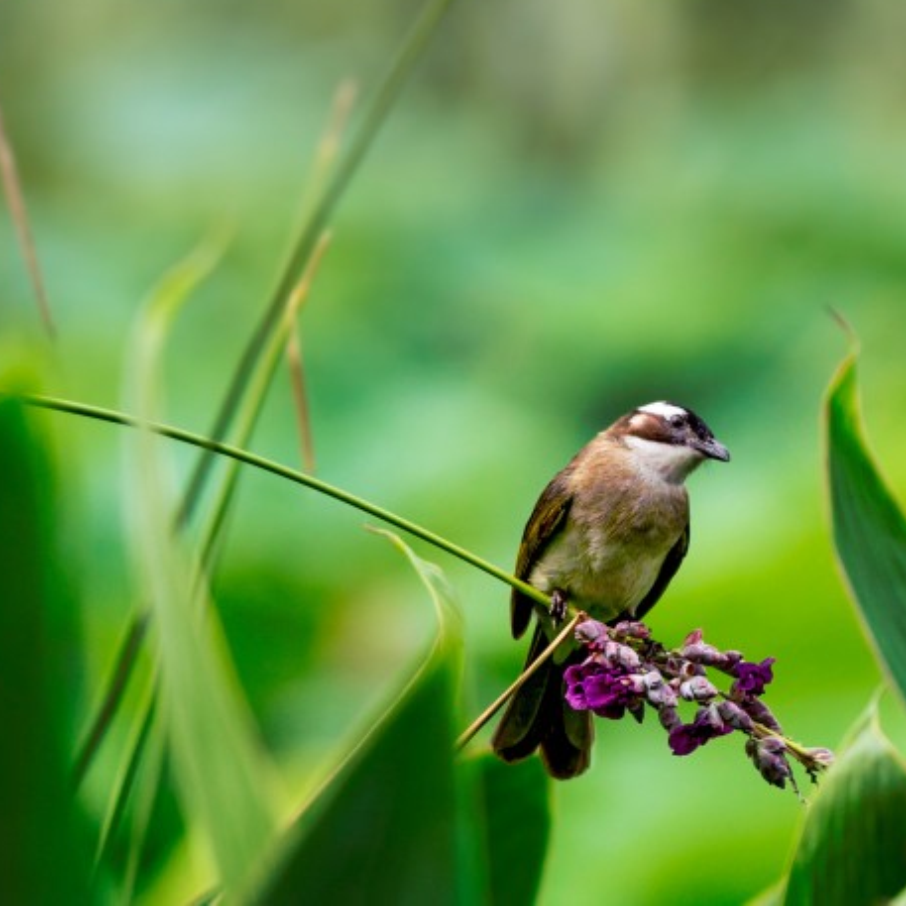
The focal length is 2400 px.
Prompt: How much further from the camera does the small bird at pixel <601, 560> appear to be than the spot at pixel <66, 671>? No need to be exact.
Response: 38 cm

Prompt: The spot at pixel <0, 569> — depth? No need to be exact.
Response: 71 cm

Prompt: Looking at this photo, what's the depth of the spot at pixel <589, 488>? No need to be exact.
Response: 113 cm

